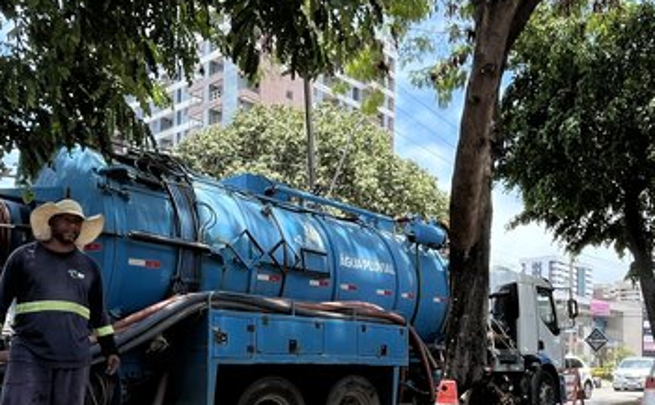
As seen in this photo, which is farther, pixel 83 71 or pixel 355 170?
pixel 355 170

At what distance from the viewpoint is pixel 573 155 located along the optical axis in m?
14.8

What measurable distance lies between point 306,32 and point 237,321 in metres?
3.42

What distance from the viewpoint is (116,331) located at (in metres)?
7.02

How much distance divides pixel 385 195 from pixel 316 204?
1854 cm

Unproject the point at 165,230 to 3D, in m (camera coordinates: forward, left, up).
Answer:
(8.04, 1.55, -0.29)

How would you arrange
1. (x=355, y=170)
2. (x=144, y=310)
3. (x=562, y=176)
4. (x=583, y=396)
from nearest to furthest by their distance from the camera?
(x=144, y=310)
(x=562, y=176)
(x=583, y=396)
(x=355, y=170)

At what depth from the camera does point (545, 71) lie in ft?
50.4

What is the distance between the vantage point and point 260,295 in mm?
8662

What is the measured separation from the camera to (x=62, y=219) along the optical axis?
5333mm

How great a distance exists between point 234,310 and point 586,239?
40.3ft

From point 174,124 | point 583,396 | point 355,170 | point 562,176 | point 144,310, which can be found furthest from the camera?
point 174,124

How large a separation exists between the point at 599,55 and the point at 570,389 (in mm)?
12011

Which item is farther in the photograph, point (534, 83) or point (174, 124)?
point (174, 124)

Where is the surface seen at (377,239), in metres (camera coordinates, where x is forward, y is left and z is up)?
(10.90, -0.71, -0.52)

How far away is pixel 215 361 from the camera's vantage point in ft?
24.5

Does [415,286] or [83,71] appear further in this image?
[415,286]

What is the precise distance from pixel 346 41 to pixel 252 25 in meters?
0.65

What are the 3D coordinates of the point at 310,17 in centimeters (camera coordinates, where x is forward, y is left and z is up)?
(551, 9, 123)

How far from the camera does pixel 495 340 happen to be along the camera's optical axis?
13274 mm

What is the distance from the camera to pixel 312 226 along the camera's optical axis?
9.89 m

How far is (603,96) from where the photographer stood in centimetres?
1455

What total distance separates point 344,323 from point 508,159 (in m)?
8.11
